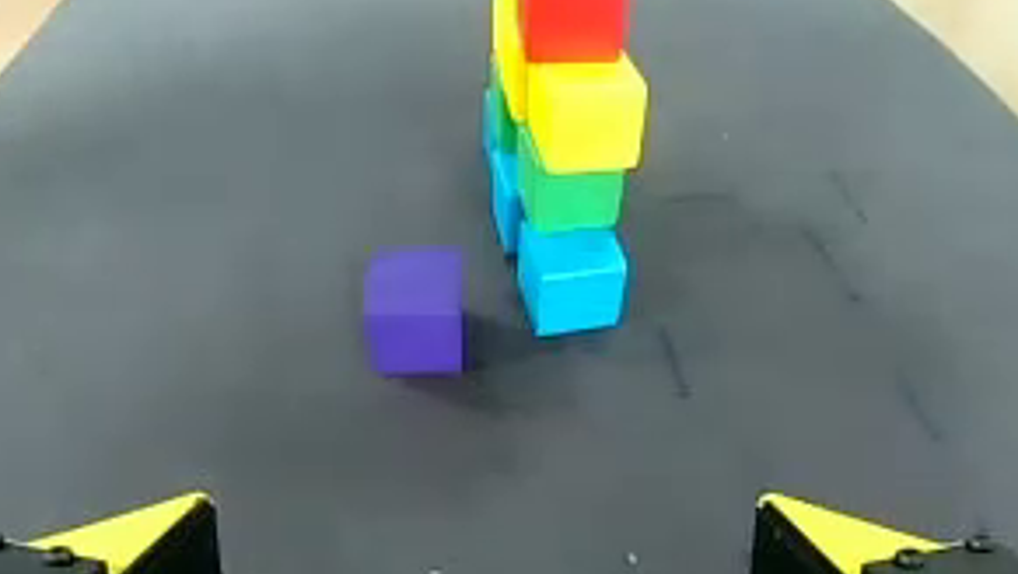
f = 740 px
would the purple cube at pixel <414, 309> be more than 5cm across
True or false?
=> False
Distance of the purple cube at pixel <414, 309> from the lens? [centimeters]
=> Around 22.5cm
